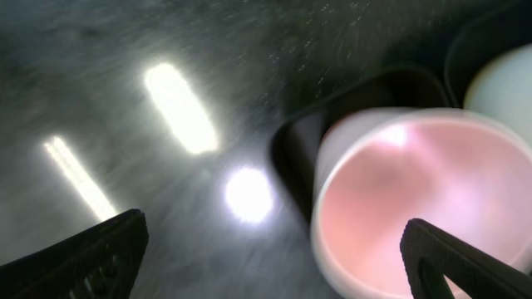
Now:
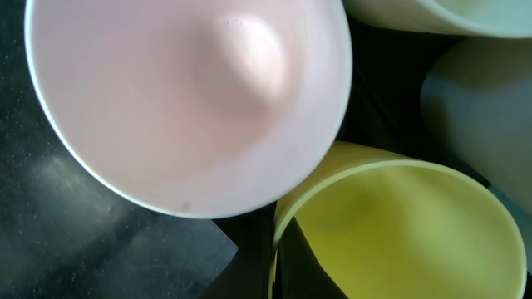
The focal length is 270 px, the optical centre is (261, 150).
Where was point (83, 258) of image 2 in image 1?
[182, 276]
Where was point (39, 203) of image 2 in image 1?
[160, 225]
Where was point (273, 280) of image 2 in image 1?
on the gripper
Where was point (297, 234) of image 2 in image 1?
on the gripper
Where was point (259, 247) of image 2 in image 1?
on the gripper
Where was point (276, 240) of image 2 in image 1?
on the gripper
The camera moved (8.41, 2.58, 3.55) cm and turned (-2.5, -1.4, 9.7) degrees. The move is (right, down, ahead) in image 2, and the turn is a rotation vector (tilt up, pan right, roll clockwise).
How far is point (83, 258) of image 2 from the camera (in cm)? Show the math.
Match in image 1: (182, 276)
Lens distortion: small
With the camera's turn undone = (182, 276) rotated by (2.5, 1.4, -9.7) degrees = (211, 272)
Disparity in x = 211 - 83 = 128 px
Pixels from centre = 211 - 261 = -50 px
Depth = (focal length * move right - pixels from centre * move ahead) / disparity = (270 * 8.41 - (-50) * 3.55) / 128 = (2270.7 - (-177.5)) / 128 = 2448.2 / 128 = 19.1 cm
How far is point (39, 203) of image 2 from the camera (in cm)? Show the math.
Match in image 1: (160, 225)
Lens distortion: small
With the camera's turn undone = (160, 225) rotated by (2.5, 1.4, -9.7) degrees = (181, 227)
Disparity in x = 181 - 39 = 142 px
Pixels from centre = 181 - 261 = -80 px
Depth = (focal length * move right - pixels from centre * move ahead) / disparity = (270 * 8.41 - (-80) * 3.55) / 142 = (2270.7 - (-284)) / 142 = 2554.7 / 142 = 18.0 cm
